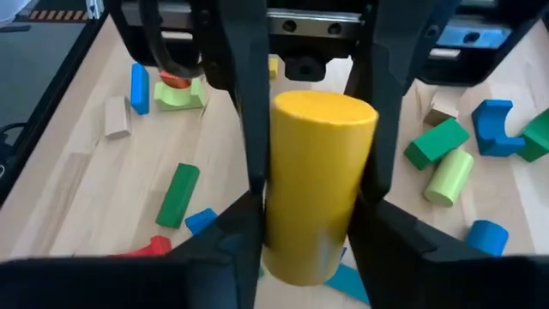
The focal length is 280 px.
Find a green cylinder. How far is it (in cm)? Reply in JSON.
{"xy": [449, 179], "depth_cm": 29.0}
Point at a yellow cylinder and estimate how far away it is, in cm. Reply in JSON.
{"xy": [322, 121], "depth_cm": 7.0}
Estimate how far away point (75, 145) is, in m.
0.382
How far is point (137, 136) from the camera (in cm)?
37.9
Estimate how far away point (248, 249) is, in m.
0.076
